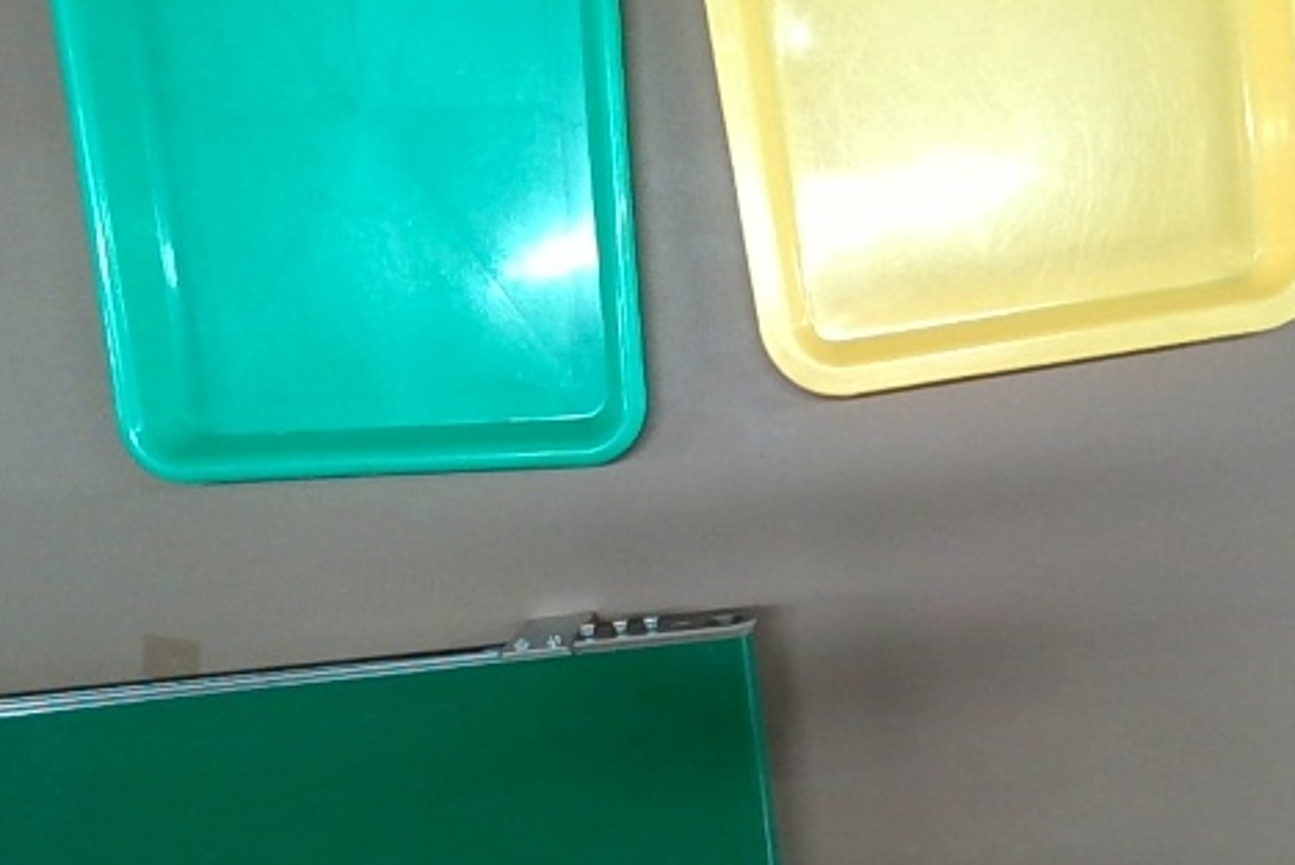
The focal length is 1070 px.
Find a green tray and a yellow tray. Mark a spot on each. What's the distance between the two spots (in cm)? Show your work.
Green tray: at (349, 114), depth ≈ 50.2 cm
Yellow tray: at (1031, 114), depth ≈ 49.7 cm
Difference in the image plane ≈ 32.1 cm
Depth difference = 50.2 - 49.7 = 0.5 cm
Distance = √(difference in the image plane² + depth difference²) = √(32.1² + 0.5²) = 32.1 cm
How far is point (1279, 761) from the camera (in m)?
0.557
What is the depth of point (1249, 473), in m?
0.529
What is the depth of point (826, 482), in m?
0.532
